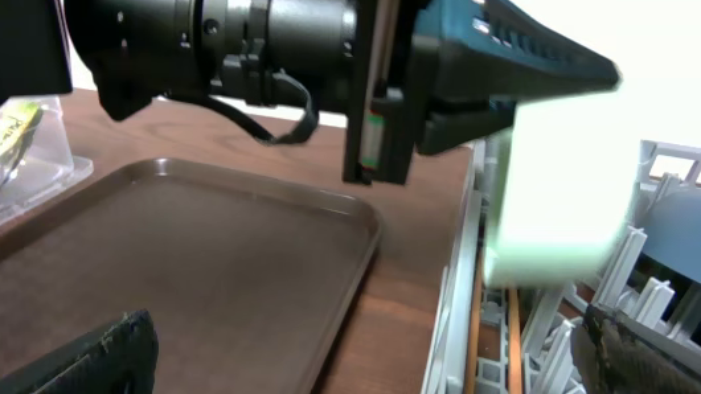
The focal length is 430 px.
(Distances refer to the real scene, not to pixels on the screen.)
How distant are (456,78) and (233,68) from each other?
7.4 centimetres

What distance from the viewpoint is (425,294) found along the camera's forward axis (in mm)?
350

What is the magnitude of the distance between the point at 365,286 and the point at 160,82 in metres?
0.242

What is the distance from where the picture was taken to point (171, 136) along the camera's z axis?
577 mm

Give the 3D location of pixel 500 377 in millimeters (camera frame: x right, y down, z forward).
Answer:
(93, 112, 266)

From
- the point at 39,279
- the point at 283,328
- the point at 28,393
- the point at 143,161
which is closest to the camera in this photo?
the point at 28,393

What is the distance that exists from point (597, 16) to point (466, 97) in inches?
17.90

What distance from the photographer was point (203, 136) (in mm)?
583

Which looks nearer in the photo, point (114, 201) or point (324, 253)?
point (324, 253)

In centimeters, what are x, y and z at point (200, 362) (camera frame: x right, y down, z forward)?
(-9.7, 10.8, 28.2)

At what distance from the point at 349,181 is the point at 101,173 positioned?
16.47 inches

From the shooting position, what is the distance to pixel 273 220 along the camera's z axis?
0.424 meters

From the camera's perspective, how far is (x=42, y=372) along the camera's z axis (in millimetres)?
71

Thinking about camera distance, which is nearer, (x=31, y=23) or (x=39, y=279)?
(x=31, y=23)

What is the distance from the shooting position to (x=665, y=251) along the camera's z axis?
261 millimetres

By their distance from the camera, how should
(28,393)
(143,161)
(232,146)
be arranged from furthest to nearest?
(232,146) → (143,161) → (28,393)

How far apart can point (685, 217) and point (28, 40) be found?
345mm

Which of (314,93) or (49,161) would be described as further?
(49,161)

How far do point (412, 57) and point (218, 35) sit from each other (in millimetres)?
66

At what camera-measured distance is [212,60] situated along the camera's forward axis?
0.152 m

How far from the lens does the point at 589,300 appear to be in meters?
0.338

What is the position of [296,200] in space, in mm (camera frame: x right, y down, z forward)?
(-56, 3, 453)

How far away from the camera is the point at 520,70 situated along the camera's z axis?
0.135m
